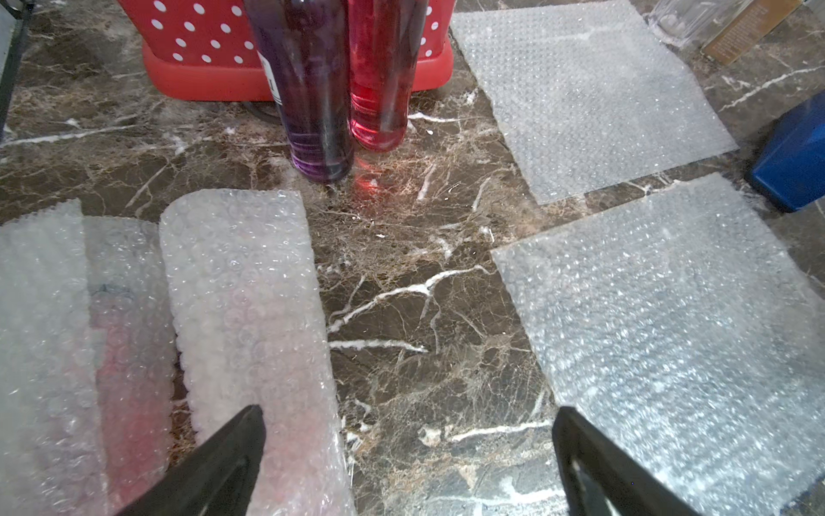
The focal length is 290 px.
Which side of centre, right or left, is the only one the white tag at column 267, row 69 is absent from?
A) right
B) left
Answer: A)
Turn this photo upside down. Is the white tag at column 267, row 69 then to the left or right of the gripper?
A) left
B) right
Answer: B)
